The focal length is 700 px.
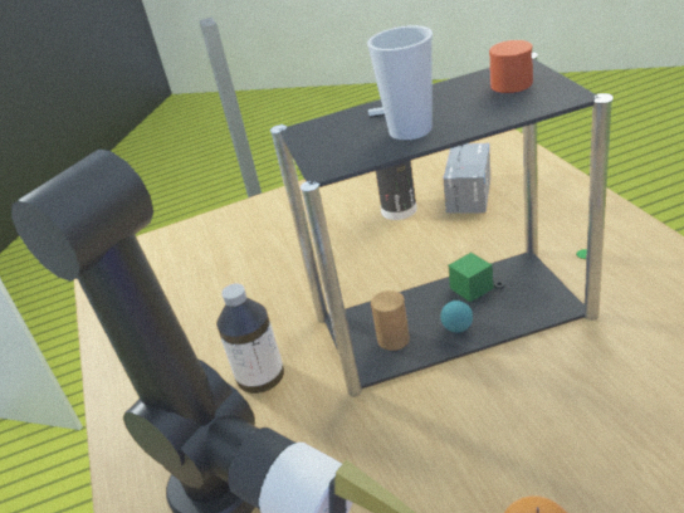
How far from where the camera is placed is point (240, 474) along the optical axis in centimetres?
67.6

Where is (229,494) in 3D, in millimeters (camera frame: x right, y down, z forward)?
(-127, 268, 782)

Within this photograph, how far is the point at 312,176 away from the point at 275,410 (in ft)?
1.101

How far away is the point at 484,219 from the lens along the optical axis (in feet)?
3.934

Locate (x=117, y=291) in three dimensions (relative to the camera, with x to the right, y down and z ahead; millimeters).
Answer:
(-199, 31, 612)

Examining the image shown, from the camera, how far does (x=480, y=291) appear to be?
1028 mm

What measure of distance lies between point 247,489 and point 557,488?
0.336m

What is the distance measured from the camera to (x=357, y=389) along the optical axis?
91.4 cm

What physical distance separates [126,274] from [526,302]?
600mm

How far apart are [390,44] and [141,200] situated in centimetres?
34.3

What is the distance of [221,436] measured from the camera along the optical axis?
0.704 metres

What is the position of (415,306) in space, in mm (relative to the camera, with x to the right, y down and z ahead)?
(107, 73, 1038)

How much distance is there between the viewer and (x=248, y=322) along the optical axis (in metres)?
0.893

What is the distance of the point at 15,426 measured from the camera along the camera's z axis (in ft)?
7.121

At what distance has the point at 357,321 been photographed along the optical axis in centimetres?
103.1

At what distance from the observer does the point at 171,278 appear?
3.968 feet

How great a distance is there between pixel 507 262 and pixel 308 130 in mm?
404
